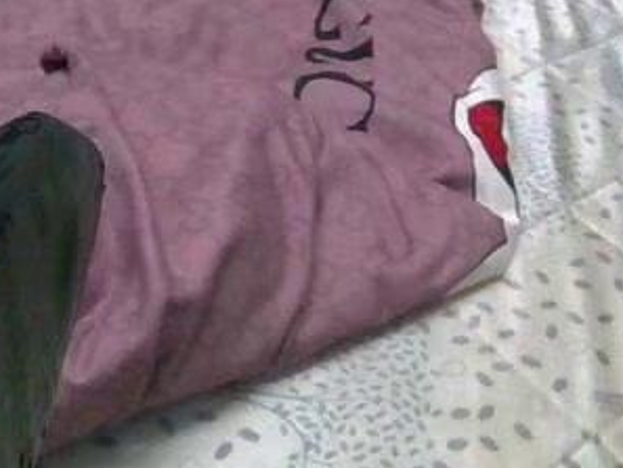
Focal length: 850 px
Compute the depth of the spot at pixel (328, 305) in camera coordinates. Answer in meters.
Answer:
0.360 meters
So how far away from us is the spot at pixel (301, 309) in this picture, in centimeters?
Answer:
35.3 centimeters
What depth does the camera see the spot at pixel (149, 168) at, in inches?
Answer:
13.1 inches
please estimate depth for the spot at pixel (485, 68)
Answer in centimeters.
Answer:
48.9 centimeters
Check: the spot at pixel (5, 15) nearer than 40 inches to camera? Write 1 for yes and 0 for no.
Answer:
1
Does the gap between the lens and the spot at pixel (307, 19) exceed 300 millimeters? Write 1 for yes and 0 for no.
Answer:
1
